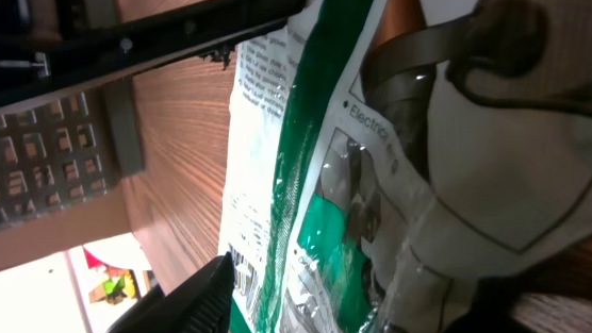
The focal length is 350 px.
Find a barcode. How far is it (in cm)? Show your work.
Pixel: (245, 270)
Edges: (242, 255), (251, 318)
Apparent span = √((251 − 242)² + (318 − 255)²) = 64 px
Physical span ≈ 3.2 cm
Distance = focal length × physical span ÷ apparent span = 350 × 3.2 ÷ 64 = 17.5 cm
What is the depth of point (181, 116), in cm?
25.3
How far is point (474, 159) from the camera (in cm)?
7.4
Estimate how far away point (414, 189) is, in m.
0.087
